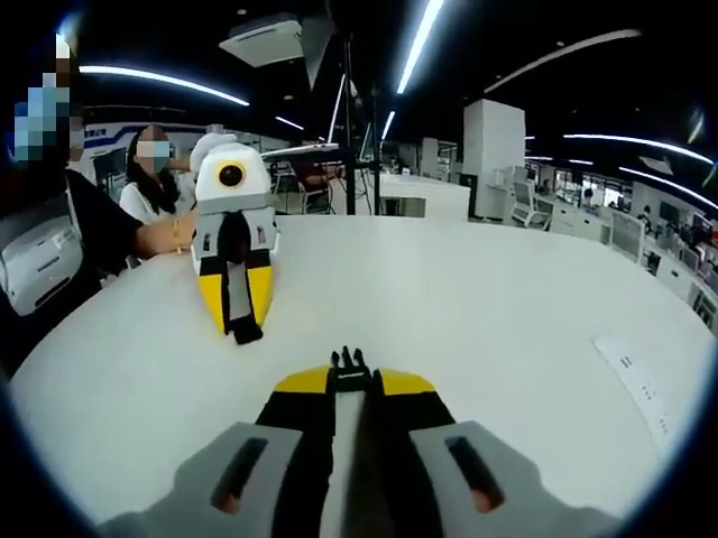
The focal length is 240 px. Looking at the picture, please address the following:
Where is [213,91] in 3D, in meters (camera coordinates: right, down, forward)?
(-2.580, -3.138, 2.746)

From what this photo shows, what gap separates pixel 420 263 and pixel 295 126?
6056 mm

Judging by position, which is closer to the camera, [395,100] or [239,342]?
[239,342]

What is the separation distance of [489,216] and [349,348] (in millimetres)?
4863

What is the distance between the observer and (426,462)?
0.042 m

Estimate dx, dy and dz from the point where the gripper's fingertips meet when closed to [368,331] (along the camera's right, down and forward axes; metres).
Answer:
(-0.004, -0.009, 0.036)

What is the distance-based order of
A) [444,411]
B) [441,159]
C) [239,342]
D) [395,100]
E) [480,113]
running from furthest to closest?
[441,159] > [395,100] > [480,113] > [239,342] > [444,411]

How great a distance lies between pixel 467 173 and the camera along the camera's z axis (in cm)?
442.8

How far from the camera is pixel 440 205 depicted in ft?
6.220

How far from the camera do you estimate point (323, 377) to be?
0.096 metres

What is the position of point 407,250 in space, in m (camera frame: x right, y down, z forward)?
(0.068, -0.022, 0.320)

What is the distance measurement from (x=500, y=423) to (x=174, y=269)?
372mm

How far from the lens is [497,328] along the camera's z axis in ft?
0.522

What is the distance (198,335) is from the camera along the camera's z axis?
0.475ft

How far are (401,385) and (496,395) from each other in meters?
0.065

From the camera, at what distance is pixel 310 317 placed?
17.7 cm

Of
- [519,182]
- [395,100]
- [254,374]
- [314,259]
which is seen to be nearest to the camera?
[254,374]

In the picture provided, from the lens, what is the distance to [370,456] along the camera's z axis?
0.079 m

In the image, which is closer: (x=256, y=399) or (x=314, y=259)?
(x=256, y=399)

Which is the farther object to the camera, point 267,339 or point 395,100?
point 395,100

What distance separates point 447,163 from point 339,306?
19.804ft

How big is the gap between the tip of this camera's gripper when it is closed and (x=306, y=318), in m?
0.071

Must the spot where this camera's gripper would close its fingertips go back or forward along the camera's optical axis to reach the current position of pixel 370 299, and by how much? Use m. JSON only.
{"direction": "forward", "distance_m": 0.075}

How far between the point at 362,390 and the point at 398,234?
30.5 cm

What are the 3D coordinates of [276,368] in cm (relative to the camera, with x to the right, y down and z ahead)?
(-4.9, 6.1, 12.7)

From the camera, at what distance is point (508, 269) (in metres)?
0.264

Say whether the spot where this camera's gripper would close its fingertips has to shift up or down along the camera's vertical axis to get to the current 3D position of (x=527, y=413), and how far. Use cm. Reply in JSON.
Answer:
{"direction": "down", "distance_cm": 2.6}
